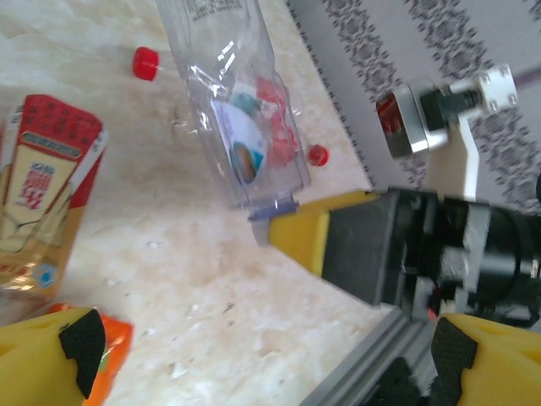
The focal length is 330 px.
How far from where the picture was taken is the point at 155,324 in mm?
295

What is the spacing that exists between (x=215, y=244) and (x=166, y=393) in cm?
14.7

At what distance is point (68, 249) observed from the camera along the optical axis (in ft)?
0.74

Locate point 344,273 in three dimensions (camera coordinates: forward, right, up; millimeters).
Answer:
(170, 41, -35)

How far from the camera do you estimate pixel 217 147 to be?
0.625 feet

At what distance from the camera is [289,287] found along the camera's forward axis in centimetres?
40.9

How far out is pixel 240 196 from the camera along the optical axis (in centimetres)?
18.6

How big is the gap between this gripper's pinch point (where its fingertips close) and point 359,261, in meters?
0.09

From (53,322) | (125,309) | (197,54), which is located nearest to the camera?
(53,322)

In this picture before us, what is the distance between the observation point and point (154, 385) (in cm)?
27.7

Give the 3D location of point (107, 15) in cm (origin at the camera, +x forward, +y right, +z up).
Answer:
(38.0, -18.1, 21.9)

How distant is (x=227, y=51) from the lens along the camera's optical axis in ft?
0.57

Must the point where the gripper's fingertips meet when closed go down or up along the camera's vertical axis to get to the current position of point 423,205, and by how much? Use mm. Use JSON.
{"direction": "up", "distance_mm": 34}

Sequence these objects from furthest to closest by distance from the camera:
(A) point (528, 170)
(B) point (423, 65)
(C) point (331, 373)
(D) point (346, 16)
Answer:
(D) point (346, 16), (B) point (423, 65), (A) point (528, 170), (C) point (331, 373)

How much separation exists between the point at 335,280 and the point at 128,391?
20.5 cm

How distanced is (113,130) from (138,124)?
0.03 m

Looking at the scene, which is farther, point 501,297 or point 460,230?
point 501,297

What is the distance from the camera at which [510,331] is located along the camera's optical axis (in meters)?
0.08

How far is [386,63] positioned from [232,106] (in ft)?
1.84

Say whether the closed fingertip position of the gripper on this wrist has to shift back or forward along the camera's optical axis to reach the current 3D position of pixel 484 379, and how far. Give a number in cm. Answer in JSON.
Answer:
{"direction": "back", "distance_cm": 2.0}

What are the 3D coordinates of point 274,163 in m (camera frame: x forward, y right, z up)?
(0.188, 0.005, 0.024)

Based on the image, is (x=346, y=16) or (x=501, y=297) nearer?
(x=501, y=297)

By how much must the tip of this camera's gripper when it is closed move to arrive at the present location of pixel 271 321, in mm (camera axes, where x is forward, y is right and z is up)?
(280, 7, -96)

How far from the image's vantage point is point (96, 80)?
0.34 meters

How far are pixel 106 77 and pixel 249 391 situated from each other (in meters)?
0.36

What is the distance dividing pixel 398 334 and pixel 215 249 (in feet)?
1.13

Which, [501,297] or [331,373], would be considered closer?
[501,297]
